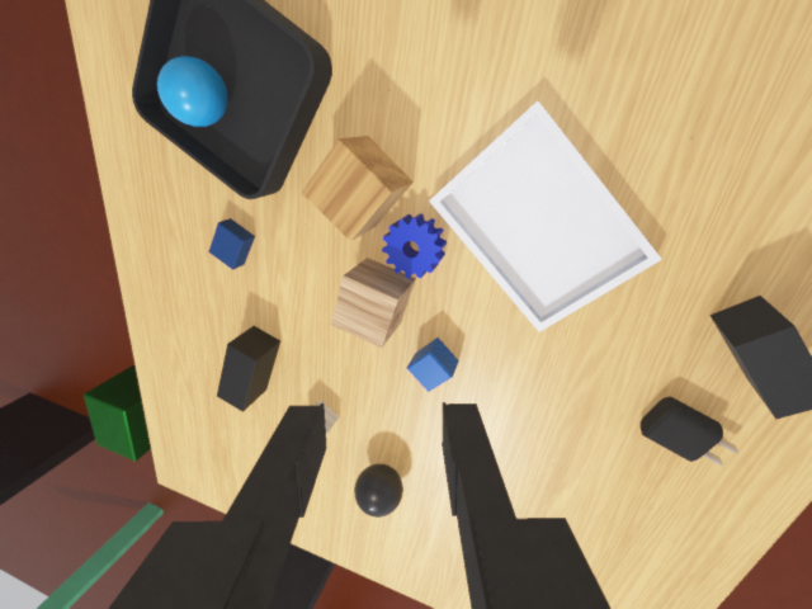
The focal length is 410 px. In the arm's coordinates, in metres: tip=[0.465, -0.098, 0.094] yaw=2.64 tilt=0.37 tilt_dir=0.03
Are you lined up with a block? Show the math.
Block: at (433, 364)
Where the gripper would land: (460, 288)
Error right in the picture: about -0.013 m
Error up in the picture: about -0.049 m
Picture right, in the arm's axes = (cos(yaw), sin(yaw)) = (cos(2.64), sin(2.64)) = (-0.877, 0.481)
Picture up, in the arm's axes = (-sin(yaw), cos(yaw)) = (-0.481, -0.877)
Move = error right * picture right + error up * picture up = -0.013 * (-0.877, 0.481) + (-0.049) * (-0.481, -0.877) = (0.035, 0.037) m
New position = tip + move = (0.465, -0.098) + (0.035, 0.037) = (0.500, -0.061) m
Length of the move = sqrt(0.035^2 + 0.037^2) = 0.051 m
Lined up (within 0.02 m)? 0.051 >= 0.02, so no
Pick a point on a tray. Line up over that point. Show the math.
Tray: at (543, 221)
Where the gripper would land: (460, 288)
Error right in the picture: about 0.048 m
Error up in the picture: about 0.049 m
Picture right, in the arm's axes = (cos(yaw), sin(yaw)) = (cos(2.64), sin(2.64)) = (-0.877, 0.481)
Picture up, in the arm's axes = (-sin(yaw), cos(yaw)) = (-0.481, -0.877)
Move = error right * picture right + error up * picture up = 0.048 * (-0.877, 0.481) + 0.049 * (-0.481, -0.877) = (-0.066, -0.020) m
New position = tip + move = (0.465, -0.098) + (-0.066, -0.020) = (0.399, -0.118) m
Length of the move = sqrt((-0.066)^2 + (-0.020)^2) = 0.069 m
Lined up before the move (within 0.02 m)? 0.069 >= 0.02, so no
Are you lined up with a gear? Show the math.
Gear: at (405, 250)
Where the gripper would land: (460, 288)
Error right in the picture: about -0.035 m
Error up in the picture: about 0.027 m
Picture right, in the arm's axes = (cos(yaw), sin(yaw)) = (cos(2.64), sin(2.64)) = (-0.877, 0.481)
Picture up, in the arm's axes = (-sin(yaw), cos(yaw)) = (-0.481, -0.877)
Move = error right * picture right + error up * picture up = -0.035 * (-0.877, 0.481) + 0.027 * (-0.481, -0.877) = (0.018, -0.041) m
New position = tip + move = (0.465, -0.098) + (0.018, -0.041) = (0.483, -0.139) m
Length of the move = sqrt(0.018^2 + (-0.041)^2) = 0.045 m
Lined up (within 0.02 m)? 0.045 >= 0.02, so no
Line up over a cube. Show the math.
Cube: at (372, 301)
Where the gripper would land: (460, 288)
Error right in the picture: about -0.049 m
Error up in the picture: about 0.000 m
Picture right, in the arm's axes = (cos(yaw), sin(yaw)) = (cos(2.64), sin(2.64)) = (-0.877, 0.481)
Picture up, in the arm's axes = (-sin(yaw), cos(yaw)) = (-0.481, -0.877)
Move = error right * picture right + error up * picture up = -0.049 * (-0.877, 0.481) + 0.000 * (-0.481, -0.877) = (0.043, -0.024) m
New position = tip + move = (0.465, -0.098) + (0.043, -0.024) = (0.508, -0.122) m
Length of the move = sqrt(0.043^2 + (-0.024)^2) = 0.049 m
Lined up before the move (within 0.02 m)? 0.049 >= 0.02, so no
